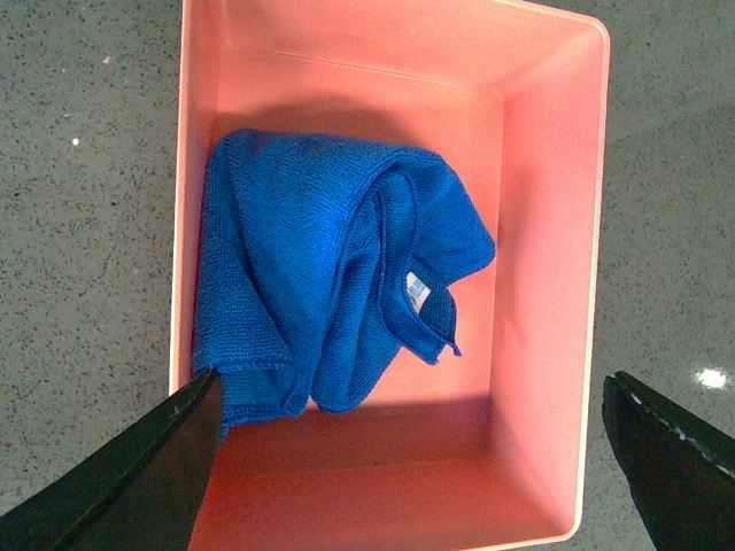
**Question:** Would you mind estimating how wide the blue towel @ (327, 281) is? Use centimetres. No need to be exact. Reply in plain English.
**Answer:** The true width of the blue towel @ (327, 281) is 17 centimetres.

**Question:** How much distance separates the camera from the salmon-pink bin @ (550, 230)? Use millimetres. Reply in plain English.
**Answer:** In this image, the depth of the salmon-pink bin @ (550, 230) is roughly 299 millimetres.

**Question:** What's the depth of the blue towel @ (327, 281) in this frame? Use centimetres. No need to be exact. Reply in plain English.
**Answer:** The distance between the lens and the blue towel @ (327, 281) is 26 centimetres.

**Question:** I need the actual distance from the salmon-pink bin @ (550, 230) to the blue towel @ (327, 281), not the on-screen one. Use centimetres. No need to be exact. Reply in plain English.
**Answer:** A string stretched from the salmon-pink bin @ (550, 230) to the blue towel @ (327, 281) would measure 15 centimetres.

